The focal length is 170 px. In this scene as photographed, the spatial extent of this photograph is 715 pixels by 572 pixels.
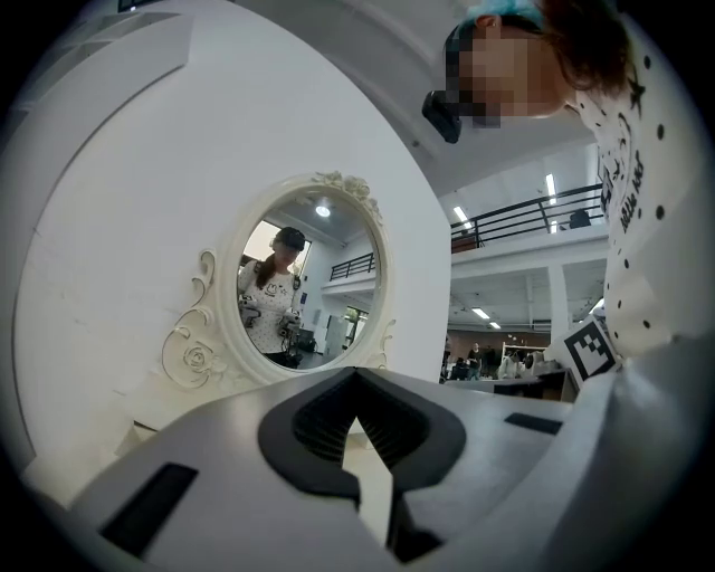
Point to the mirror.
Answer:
(311, 280)

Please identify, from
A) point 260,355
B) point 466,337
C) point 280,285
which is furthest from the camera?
point 466,337

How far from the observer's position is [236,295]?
1.065ft

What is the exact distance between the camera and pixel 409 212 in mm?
808

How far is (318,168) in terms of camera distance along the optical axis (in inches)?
20.05

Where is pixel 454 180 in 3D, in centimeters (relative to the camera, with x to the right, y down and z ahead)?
(271.7, -298.0, 388.3)

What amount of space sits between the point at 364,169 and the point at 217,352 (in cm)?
80.6

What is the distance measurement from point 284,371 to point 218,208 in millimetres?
449

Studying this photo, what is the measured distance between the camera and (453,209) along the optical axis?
471.0 cm

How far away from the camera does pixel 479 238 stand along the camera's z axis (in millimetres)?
2958

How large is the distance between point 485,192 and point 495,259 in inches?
112.67

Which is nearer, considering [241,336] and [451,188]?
[241,336]

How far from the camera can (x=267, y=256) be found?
15.67 inches

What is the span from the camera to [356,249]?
0.59 meters

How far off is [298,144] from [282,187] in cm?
24.0

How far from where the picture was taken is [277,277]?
41.6cm

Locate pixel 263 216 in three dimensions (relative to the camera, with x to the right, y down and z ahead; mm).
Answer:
(-234, -177, 373)

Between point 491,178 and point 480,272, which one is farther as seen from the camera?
point 491,178
